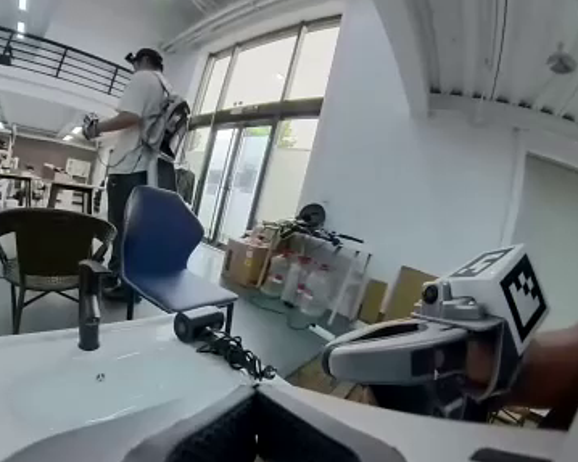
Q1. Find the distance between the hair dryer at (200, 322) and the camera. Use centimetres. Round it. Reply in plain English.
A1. The image puts the hair dryer at (200, 322) at a depth of 51cm.

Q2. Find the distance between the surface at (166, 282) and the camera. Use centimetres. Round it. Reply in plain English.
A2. The image puts the surface at (166, 282) at a depth of 95cm.

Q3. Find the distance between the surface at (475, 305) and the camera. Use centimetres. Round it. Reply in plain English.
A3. The image puts the surface at (475, 305) at a depth of 17cm.

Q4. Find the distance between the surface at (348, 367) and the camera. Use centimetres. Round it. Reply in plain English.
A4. The image puts the surface at (348, 367) at a depth of 15cm.

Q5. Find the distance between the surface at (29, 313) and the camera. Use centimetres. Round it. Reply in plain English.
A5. The image puts the surface at (29, 313) at a depth of 89cm.

